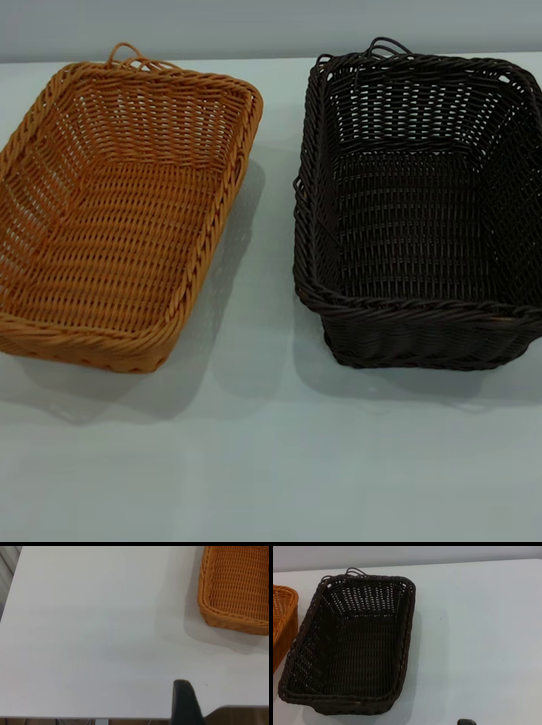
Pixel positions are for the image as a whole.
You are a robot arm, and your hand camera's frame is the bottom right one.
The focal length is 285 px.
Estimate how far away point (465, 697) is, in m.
0.532
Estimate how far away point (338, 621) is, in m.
0.649
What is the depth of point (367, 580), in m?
0.606
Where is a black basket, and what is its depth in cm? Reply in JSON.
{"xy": [350, 644], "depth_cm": 61.1}
